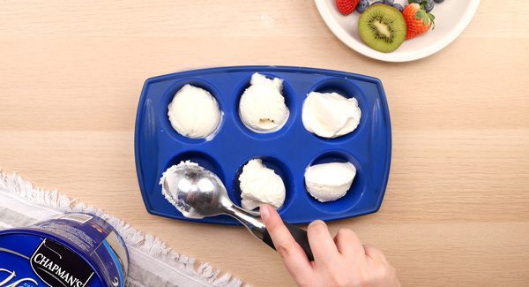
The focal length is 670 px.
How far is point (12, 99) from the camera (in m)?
0.774
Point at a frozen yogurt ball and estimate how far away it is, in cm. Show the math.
Pixel: (264, 105)
Edges: (262, 75), (264, 132)
Size in pixels = sqrt((264 - 262)^2 + (132 - 75)^2) = 57 px
Physical size: about 6.4 cm
Distance from the camera = focal length * physical size / size in pixels = 670 * 6.4 / 57 = 75.2 cm
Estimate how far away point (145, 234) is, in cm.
77.7
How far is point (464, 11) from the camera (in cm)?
76.9
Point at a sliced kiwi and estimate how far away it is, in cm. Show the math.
Pixel: (382, 28)
Edges: (363, 12), (401, 43)
Size in pixels = sqrt((401 - 363)^2 + (43 - 12)^2) = 49 px
Physical size: about 5.5 cm
Distance from the camera = focal length * physical size / size in pixels = 670 * 5.5 / 49 = 75.2 cm
